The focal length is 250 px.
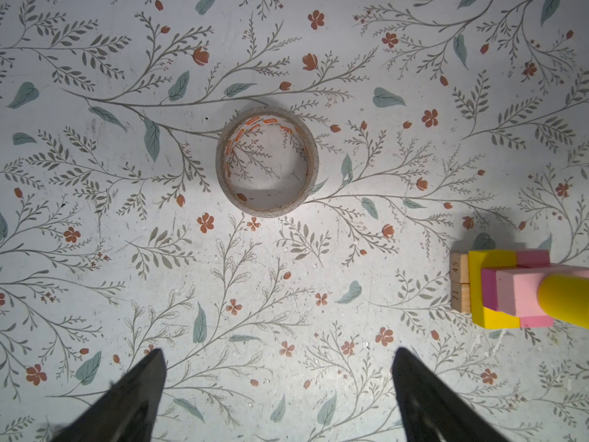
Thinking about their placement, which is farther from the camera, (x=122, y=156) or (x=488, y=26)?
(x=488, y=26)

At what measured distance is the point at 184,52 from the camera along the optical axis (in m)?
0.235

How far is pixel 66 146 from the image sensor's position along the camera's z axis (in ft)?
0.737

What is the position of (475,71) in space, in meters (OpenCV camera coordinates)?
(0.175, -0.137, 0.255)

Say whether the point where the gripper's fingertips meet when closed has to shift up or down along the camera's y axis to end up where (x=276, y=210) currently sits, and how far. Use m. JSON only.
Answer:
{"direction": "up", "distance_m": 0.059}

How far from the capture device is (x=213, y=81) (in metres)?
0.236

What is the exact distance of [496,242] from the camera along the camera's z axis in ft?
0.827

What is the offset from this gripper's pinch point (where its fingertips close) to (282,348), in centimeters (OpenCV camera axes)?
(-0.5, 6.2, 14.1)

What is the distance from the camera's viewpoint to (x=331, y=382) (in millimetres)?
238

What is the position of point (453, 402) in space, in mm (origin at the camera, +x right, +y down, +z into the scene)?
(43, 46, 71)

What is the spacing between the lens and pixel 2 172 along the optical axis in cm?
21.9

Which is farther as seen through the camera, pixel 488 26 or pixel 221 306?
pixel 488 26

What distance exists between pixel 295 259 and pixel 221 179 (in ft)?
0.318

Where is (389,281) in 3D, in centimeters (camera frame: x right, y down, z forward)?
(8.9, 5.4, 24.4)

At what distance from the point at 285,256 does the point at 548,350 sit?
0.265m

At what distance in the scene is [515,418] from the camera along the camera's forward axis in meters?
0.249

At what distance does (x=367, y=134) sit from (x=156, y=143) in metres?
0.204

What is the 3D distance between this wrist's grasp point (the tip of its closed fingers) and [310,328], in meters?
0.152

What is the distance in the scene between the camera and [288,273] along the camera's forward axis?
0.778 feet

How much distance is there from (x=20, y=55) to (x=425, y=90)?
39.4 centimetres

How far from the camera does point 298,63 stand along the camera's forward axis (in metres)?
0.242

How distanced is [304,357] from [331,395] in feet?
0.139

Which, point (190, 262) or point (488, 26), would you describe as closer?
point (190, 262)

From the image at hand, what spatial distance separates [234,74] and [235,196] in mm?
116

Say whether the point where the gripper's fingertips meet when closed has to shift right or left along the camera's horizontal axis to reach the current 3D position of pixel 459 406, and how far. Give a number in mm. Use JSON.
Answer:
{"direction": "right", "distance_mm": 52}
